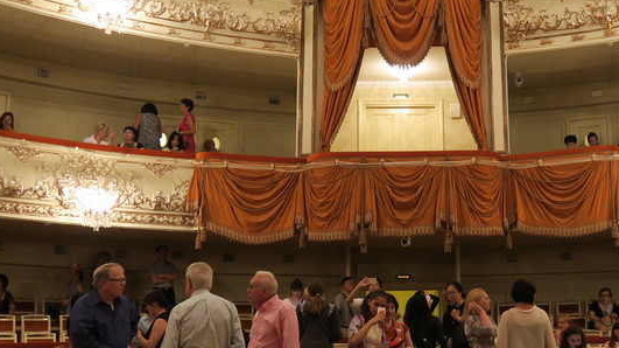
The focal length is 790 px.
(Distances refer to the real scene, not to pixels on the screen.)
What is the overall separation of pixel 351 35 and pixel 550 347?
399 inches

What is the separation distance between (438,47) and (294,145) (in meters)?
4.33

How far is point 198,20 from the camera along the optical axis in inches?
634

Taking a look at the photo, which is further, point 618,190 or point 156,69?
point 156,69

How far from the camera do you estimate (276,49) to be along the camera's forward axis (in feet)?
53.7

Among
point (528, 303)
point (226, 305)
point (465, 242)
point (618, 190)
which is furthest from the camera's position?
point (465, 242)

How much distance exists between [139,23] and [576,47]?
8.72 m

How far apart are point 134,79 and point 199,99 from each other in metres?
1.51

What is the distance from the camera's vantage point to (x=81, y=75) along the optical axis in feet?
58.1

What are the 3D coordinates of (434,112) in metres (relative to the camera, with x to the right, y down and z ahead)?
(2.84, -1.39, 17.74)

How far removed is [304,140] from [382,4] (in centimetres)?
310

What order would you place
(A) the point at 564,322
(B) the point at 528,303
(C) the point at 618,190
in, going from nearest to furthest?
(B) the point at 528,303 → (A) the point at 564,322 → (C) the point at 618,190

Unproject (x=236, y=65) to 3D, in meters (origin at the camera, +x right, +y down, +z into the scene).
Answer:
(-1.58, -2.35, 17.36)

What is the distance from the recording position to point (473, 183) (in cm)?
1358

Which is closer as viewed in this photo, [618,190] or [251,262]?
[618,190]

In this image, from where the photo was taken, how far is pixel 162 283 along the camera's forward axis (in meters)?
15.7

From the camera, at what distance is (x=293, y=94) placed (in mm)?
18935

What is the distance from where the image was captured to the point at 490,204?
533 inches

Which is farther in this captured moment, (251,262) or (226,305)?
(251,262)

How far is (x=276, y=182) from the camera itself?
14.2 metres

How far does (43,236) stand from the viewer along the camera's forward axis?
52.7ft

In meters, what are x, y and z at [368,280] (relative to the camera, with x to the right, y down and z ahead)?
(0.56, 0.99, 7.33)

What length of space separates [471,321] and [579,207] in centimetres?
729
